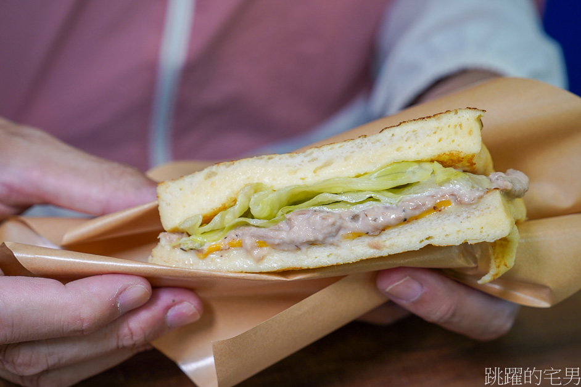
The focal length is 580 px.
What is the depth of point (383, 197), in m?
0.184
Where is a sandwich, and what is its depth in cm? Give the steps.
Location: (347, 203)
Endpoints: (162, 225), (526, 179)
Apparent size = √((526 − 162)² + (225 − 179)²) = 367 px
True size ≈ 11.9 cm
Depth = focal length × true size / apparent size = 580 × 11.9 / 367 = 18.8 cm
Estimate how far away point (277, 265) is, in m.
0.191
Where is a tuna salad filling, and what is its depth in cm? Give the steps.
Location: (339, 209)
Endpoints: (166, 241), (524, 174)
Apparent size = √((524 − 166)² + (241 − 174)²) = 364 px
True size ≈ 11.8 cm
Depth = focal length × true size / apparent size = 580 × 11.8 / 364 = 18.8 cm
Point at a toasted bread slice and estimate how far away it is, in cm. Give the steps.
Location: (361, 248)
Endpoints: (151, 260), (524, 214)
Apparent size = √((524 − 151)² + (260 − 214)²) = 376 px
True size ≈ 11.9 cm
Depth = focal length × true size / apparent size = 580 × 11.9 / 376 = 18.4 cm
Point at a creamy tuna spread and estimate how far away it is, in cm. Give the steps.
Location: (355, 219)
Endpoints: (168, 241), (528, 182)
Apparent size = √((528 − 168)² + (241 − 182)²) = 365 px
True size ≈ 11.7 cm
Depth = focal length × true size / apparent size = 580 × 11.7 / 365 = 18.6 cm
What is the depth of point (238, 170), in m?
0.196
